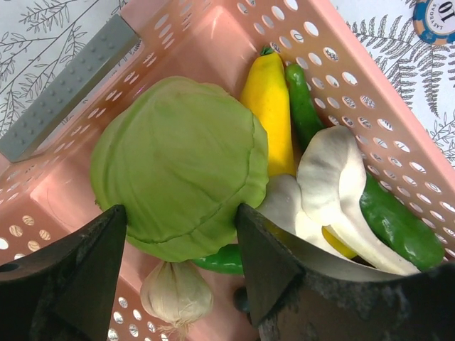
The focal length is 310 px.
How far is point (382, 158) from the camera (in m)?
0.178
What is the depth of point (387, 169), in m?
0.181
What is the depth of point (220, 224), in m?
0.136
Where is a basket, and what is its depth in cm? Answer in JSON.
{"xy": [20, 202], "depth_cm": 21.0}
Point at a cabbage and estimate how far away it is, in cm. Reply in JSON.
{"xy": [180, 154], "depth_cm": 12.7}
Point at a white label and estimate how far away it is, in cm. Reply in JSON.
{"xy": [443, 24], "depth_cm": 20.1}
